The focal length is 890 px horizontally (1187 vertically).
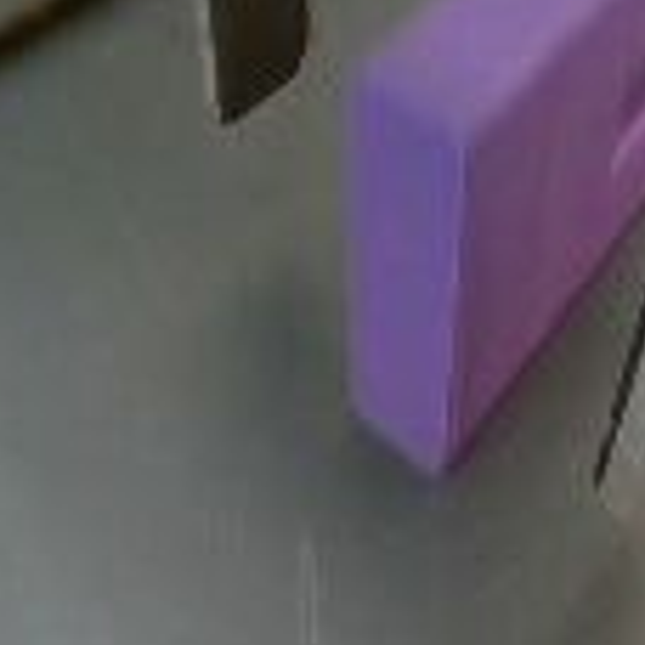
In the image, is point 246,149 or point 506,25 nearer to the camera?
point 506,25

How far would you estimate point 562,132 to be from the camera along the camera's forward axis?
0.14 meters

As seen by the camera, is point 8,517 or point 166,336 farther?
point 166,336

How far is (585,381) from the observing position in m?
0.16

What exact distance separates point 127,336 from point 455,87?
0.08 meters

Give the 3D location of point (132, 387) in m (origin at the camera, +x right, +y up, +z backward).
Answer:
(-0.034, -0.009, -0.163)

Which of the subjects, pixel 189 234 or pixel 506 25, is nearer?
pixel 506 25

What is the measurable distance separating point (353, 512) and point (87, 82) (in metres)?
0.12

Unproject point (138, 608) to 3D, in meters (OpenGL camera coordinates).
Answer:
(-0.029, -0.034, -0.137)

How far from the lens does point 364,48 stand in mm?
224

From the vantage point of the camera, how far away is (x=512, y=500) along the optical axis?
14.6 centimetres

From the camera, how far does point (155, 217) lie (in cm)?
19.0

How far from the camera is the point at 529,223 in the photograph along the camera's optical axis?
138mm

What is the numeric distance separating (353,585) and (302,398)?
32 mm

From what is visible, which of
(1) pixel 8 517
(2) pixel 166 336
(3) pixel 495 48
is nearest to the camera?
(3) pixel 495 48

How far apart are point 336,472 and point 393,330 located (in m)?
0.02

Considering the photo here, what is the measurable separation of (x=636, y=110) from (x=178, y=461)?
0.10 m

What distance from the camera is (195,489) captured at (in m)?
0.15

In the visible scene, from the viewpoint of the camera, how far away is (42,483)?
152 mm

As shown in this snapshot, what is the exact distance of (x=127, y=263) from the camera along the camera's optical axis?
182 mm

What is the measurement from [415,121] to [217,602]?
6.3 centimetres

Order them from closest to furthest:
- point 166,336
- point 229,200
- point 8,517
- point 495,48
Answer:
1. point 495,48
2. point 8,517
3. point 166,336
4. point 229,200

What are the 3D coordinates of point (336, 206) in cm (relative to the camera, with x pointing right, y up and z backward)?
(0.3, 1.8, -19.0)
